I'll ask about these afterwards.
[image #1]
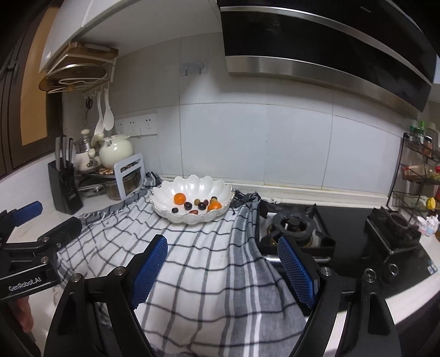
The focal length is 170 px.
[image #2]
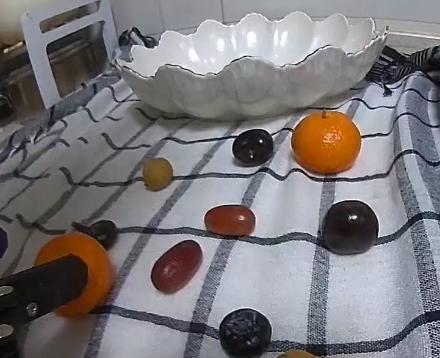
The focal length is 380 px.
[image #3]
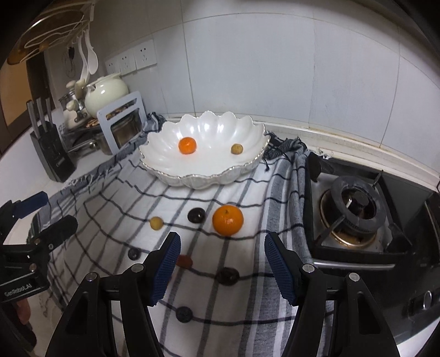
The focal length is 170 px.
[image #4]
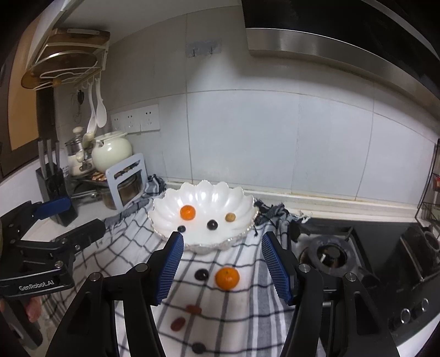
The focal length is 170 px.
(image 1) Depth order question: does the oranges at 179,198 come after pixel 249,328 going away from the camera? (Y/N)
Y
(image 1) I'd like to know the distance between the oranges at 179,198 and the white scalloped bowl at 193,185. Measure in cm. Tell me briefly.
10.2 cm or so.
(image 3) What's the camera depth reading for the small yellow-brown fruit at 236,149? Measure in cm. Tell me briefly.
37.3 cm from the camera.
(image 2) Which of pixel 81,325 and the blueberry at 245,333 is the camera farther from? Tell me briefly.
It's pixel 81,325.
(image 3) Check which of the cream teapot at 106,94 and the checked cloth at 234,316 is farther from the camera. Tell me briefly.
That would be the cream teapot.
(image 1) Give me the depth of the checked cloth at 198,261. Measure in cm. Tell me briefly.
Maybe 36.6 cm.
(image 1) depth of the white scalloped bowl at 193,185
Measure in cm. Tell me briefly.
It's 66.2 cm away.
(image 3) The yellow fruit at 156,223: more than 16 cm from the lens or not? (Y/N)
Y
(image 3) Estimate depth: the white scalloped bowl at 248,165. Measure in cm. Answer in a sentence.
The camera is 27.6 cm from the white scalloped bowl at 248,165.
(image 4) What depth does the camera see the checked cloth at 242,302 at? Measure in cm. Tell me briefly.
About 25.7 cm.
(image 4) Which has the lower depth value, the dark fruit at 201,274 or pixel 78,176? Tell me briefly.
The closer one is the dark fruit at 201,274.
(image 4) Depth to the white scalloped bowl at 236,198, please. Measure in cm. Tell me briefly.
That's 50.9 cm.
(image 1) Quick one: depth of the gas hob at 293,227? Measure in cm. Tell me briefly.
I'd estimate 40.7 cm.
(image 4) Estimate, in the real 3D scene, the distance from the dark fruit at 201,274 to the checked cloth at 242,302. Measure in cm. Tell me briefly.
It comes to 9.6 cm.
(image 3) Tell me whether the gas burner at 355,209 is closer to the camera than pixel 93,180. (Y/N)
Y
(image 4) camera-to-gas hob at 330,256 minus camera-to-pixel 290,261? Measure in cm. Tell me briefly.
It's 19.4 cm farther away.
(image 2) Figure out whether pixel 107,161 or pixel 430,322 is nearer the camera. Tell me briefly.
Closer: pixel 430,322
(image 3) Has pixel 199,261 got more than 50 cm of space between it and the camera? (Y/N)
N
